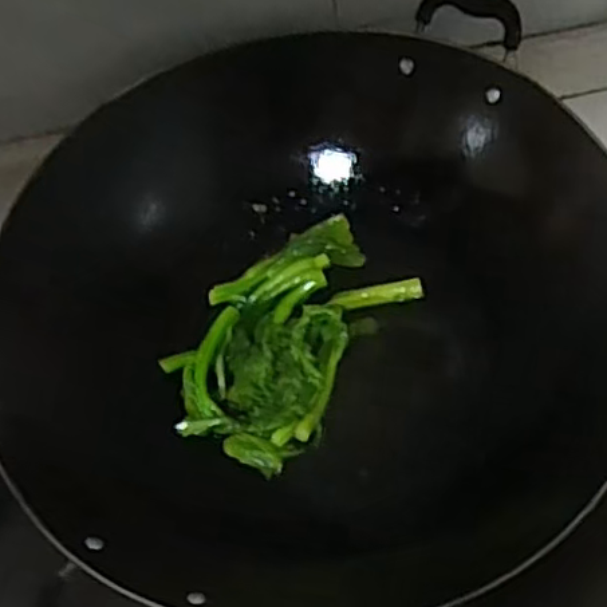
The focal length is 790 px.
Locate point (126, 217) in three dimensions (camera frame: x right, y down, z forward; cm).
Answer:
(-11.7, -5.5, 57.3)

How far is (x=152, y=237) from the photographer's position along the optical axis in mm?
581

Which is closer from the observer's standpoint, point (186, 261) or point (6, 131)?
point (186, 261)

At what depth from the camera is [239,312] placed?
61.2 cm

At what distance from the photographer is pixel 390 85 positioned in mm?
619

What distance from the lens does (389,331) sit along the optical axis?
0.593 m

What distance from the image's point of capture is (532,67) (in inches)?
26.91

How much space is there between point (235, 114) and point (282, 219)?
89 millimetres

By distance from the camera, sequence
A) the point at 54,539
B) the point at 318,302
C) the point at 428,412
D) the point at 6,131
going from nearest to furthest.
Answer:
the point at 54,539, the point at 428,412, the point at 318,302, the point at 6,131

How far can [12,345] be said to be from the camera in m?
0.533

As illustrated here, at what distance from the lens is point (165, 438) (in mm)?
550

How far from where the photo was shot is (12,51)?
64.8 cm

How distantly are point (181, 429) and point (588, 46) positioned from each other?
1.541ft

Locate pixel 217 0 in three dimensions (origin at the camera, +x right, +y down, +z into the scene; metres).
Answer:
(-0.057, -0.211, 0.615)

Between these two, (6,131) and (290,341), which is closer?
(290,341)

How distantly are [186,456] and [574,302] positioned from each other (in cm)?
27.9

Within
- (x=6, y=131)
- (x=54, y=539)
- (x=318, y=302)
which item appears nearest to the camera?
(x=54, y=539)

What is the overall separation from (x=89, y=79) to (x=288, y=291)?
22.3 cm

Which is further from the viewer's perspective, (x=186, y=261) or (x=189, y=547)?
(x=186, y=261)

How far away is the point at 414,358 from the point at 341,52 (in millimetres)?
227

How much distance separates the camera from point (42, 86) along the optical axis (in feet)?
2.185

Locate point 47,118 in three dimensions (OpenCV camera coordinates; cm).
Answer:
(-19.8, -14.1, 68.8)

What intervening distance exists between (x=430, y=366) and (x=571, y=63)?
315mm
